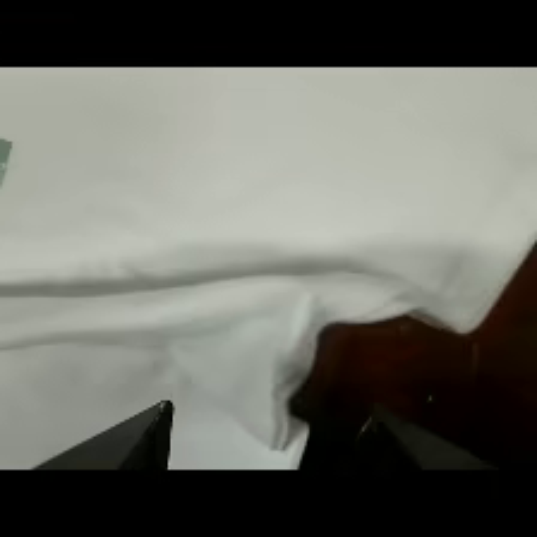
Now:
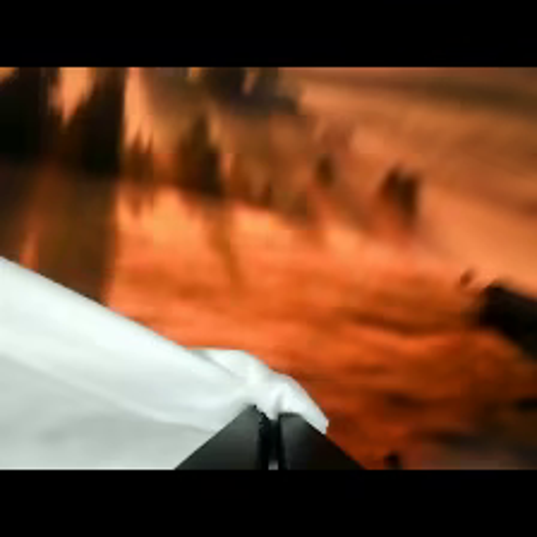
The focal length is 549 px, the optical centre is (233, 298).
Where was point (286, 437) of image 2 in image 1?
on the gripper
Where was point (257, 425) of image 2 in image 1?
on the gripper
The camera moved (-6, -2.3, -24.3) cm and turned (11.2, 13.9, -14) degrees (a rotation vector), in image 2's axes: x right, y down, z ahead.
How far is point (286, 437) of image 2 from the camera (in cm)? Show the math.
In image 1: it moves with the camera, so can't triangulate
Estimated depth ≈ 13.4 cm
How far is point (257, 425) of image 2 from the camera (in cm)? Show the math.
In image 1: it moves with the camera, so can't triangulate
Estimated depth ≈ 14.3 cm
